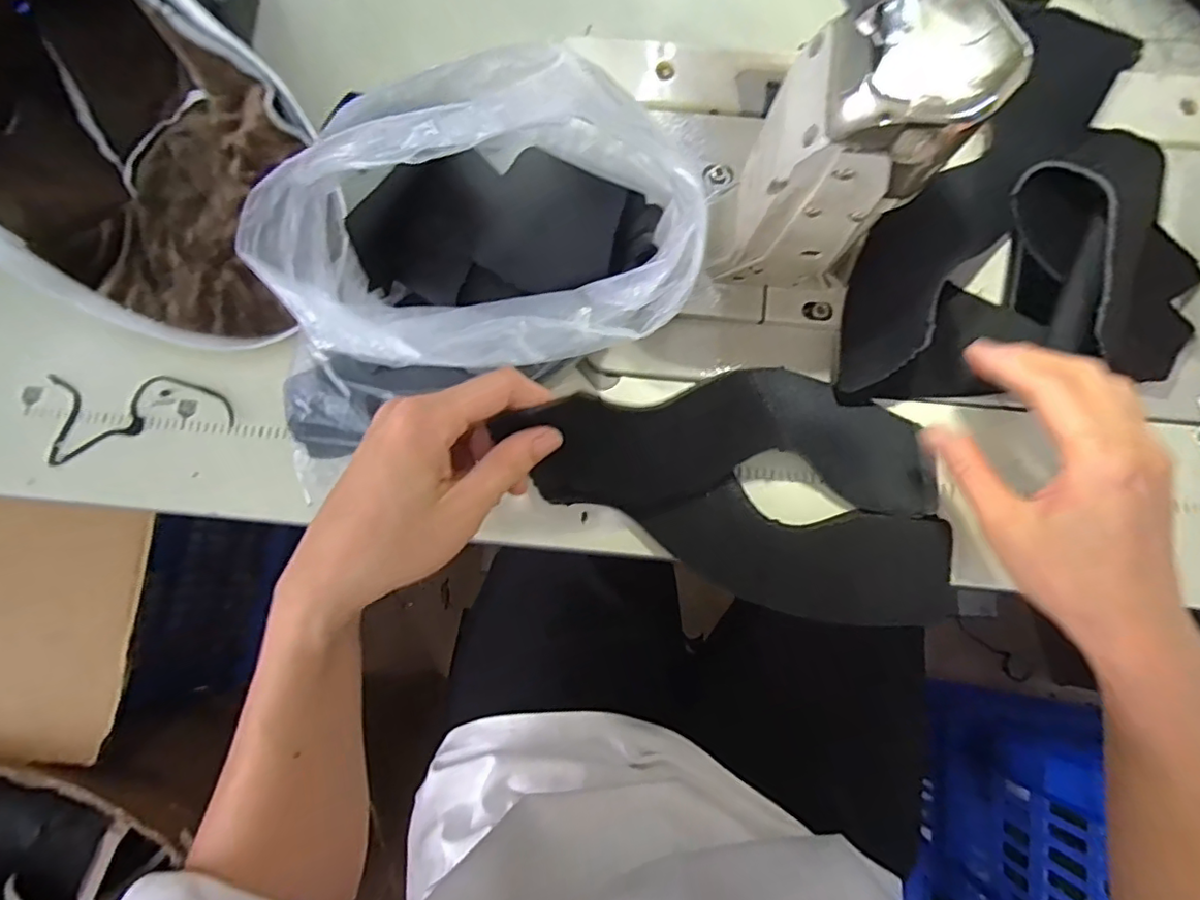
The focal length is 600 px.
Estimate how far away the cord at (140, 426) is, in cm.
37.9
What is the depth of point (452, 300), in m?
0.250
